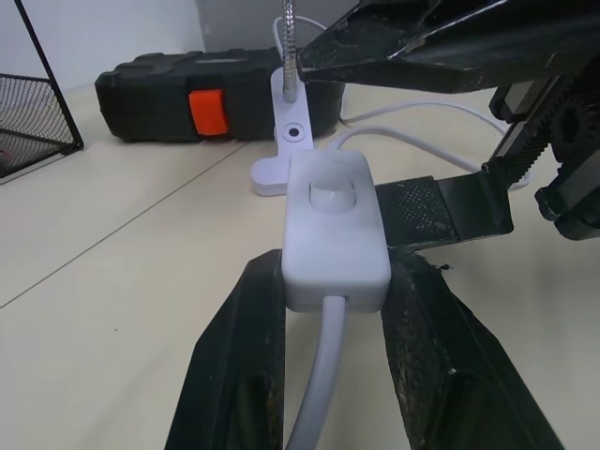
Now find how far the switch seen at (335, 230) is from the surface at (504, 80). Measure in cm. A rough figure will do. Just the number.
5
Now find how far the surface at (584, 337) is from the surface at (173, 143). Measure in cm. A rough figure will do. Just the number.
36
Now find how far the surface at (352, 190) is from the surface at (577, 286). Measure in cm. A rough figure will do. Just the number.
16
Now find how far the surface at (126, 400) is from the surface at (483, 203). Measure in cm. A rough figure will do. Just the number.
16
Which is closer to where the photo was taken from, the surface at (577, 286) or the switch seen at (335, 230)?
switch seen at (335, 230)
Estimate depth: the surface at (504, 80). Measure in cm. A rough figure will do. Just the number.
7
